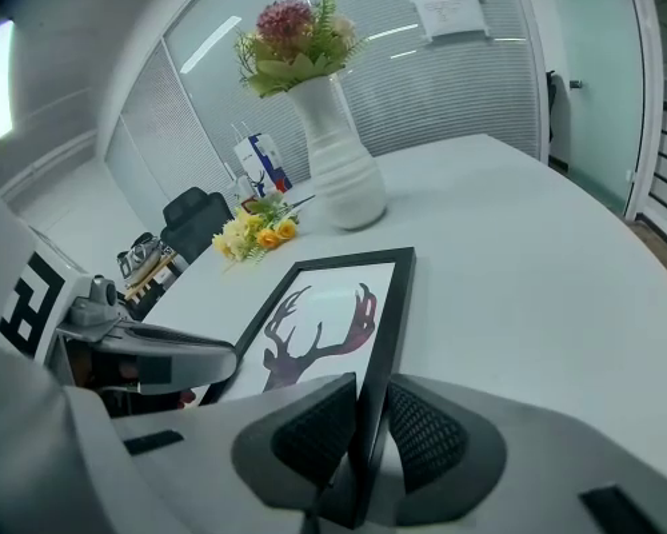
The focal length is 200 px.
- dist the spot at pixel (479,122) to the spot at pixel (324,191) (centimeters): 122
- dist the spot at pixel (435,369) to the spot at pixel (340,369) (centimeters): 6
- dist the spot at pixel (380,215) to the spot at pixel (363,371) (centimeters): 24
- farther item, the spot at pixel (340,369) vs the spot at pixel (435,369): spot at pixel (340,369)
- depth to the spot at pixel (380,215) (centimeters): 30
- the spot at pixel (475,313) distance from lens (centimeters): 12
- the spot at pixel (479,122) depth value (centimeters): 82
